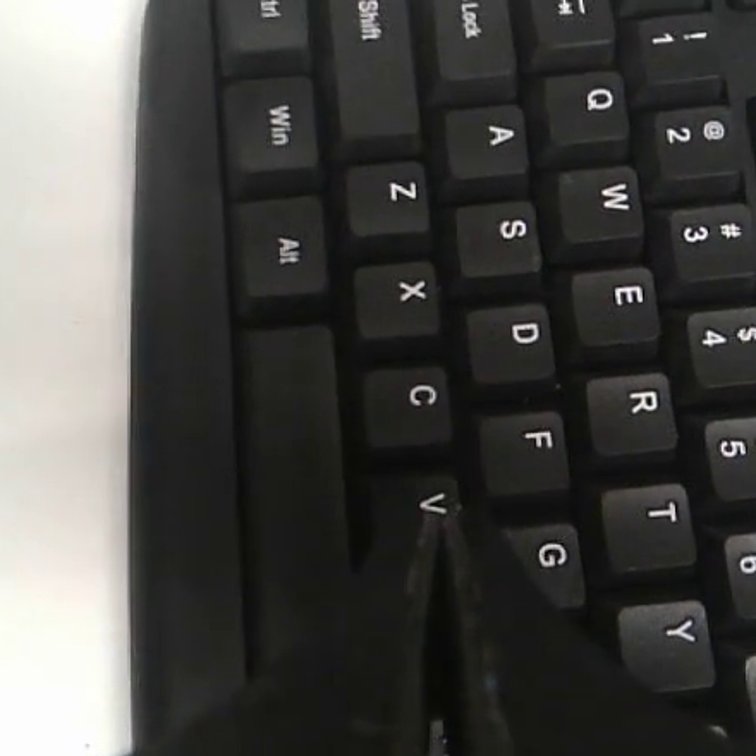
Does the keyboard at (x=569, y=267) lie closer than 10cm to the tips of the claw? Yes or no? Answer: yes
